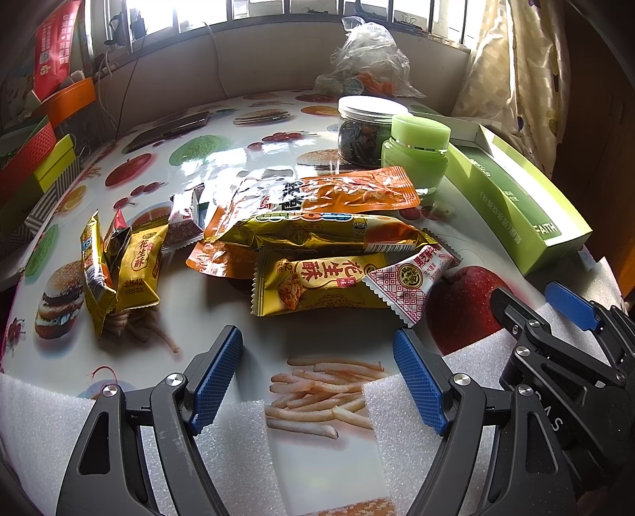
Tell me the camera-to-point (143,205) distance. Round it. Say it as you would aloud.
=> Twenty centimetres
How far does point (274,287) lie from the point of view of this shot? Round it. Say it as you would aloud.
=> Twelve centimetres
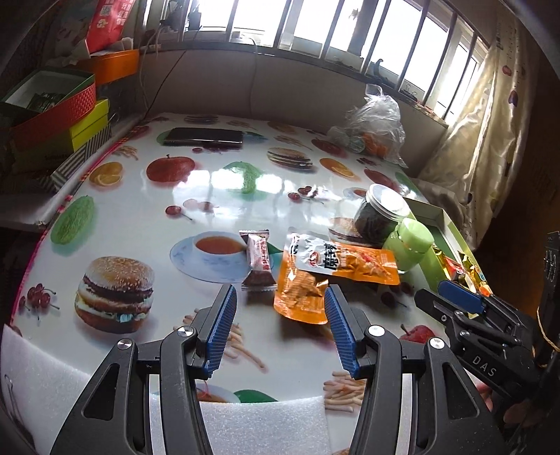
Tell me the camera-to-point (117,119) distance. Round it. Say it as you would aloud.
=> Forty-one centimetres
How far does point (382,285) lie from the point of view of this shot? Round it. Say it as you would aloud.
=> Twenty-four centimetres
